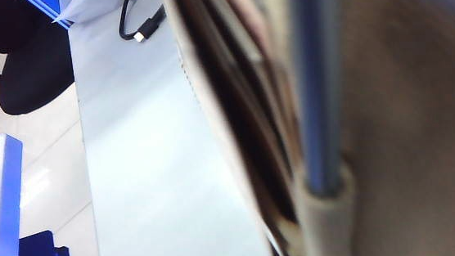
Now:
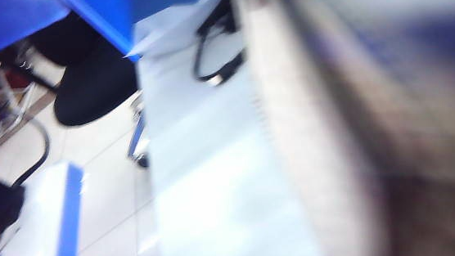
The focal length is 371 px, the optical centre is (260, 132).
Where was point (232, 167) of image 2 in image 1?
[155, 111]
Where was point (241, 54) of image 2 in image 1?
[162, 8]
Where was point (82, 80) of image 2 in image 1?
[24, 65]
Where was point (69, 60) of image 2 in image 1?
[10, 48]
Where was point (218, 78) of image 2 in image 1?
[141, 34]
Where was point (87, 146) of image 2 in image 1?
[41, 136]
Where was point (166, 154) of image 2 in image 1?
[96, 111]
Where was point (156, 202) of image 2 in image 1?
[88, 154]
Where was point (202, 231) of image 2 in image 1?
[129, 171]
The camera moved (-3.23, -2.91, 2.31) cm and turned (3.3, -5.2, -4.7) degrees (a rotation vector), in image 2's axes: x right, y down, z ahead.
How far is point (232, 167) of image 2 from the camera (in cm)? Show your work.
In image 1: (155, 111)
Lens distortion: small
Without the rotation = (155, 111) rotated by (-3.3, 5.2, 4.7) degrees = (192, 126)
Parallax in y = 126 - 167 = -41 px
Pixels from centre = 126 - 132 = -6 px
Depth = (focal length · move down - pixels from centre · move ahead) / parallax = (371 · (-2.91) - (-6) · 2.31) / (-41) = (-1079.61 - (-13.86)) / (-41) = -1065.75 / (-41) = 26.0 cm
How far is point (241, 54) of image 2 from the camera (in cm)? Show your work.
In image 1: (162, 8)
Lens distortion: small
Without the rotation = (162, 8) rotated by (-3.3, 5.2, 4.7) degrees = (208, 27)
Parallax in x = 208 - 241 = -33 px
Pixels from centre = 208 - 260 = -52 px
Depth = (focal length · move right - pixels from centre · move ahead) / parallax = (371 · (-3.23) - (-52) · 2.31) / (-33) = (-1198.33 - (-120.12)) / (-33) = -1078.21 / (-33) = 32.7 cm
